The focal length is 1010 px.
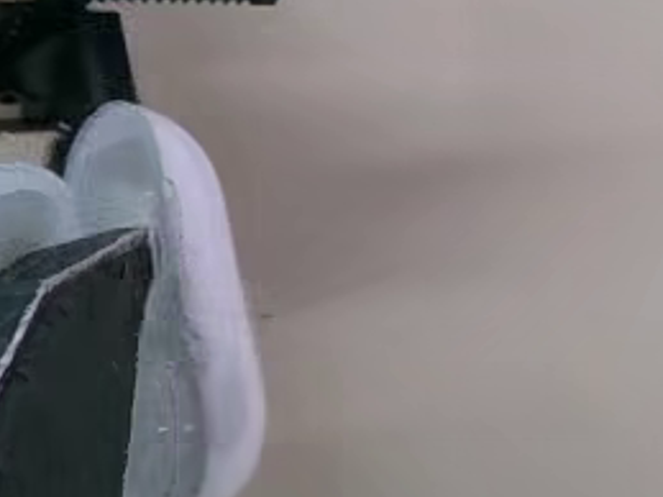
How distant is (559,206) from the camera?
254 mm

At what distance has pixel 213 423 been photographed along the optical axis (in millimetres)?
117

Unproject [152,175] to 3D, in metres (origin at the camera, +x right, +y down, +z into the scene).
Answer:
(-0.021, -0.009, 0.122)

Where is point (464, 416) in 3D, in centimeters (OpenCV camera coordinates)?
(3.0, 3.7, 22.5)

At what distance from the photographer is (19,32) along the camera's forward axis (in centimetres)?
16.0

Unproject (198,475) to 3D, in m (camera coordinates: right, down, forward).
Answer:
(-0.015, 0.026, 0.120)

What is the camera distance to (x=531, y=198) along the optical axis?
25.4 centimetres

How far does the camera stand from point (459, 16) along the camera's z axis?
0.28m

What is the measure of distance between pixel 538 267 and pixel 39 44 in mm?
134

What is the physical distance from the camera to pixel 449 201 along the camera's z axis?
9.83 inches

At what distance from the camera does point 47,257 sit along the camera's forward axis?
0.09 meters

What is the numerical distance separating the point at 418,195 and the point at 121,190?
0.426ft

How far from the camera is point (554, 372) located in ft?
0.77

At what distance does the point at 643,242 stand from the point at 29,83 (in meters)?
0.16

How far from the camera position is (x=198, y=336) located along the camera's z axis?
0.12 metres
